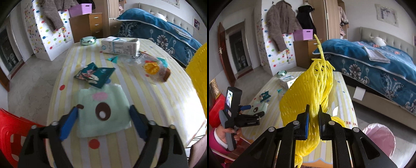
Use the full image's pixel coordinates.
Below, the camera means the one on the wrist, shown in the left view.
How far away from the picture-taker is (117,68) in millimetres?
184

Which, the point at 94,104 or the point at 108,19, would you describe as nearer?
the point at 94,104

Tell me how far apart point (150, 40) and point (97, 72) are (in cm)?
53.4

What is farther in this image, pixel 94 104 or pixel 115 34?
pixel 115 34

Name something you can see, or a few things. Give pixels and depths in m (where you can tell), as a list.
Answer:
- dark teal torn snack wrapper (95, 76): 0.146 m
- green glass ashtray (88, 40)
- cartoon eye (102, 111): 0.107 m

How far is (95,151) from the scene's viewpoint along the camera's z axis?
8.3cm

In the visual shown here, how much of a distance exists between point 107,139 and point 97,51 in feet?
0.82

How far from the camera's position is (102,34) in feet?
4.33

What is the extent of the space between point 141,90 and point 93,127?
0.11 metres

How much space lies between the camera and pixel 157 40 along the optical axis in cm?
38.4

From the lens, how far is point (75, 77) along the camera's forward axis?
6.83 inches

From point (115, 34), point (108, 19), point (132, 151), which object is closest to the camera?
point (132, 151)

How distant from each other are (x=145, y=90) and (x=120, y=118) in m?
0.08

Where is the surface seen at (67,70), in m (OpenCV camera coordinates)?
(-0.094, -0.044, 0.194)

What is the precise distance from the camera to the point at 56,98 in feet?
0.47

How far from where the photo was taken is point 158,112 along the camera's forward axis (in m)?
0.11

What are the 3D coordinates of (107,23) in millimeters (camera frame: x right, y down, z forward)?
(86, -1177, 1131)

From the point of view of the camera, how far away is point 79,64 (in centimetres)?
20.5
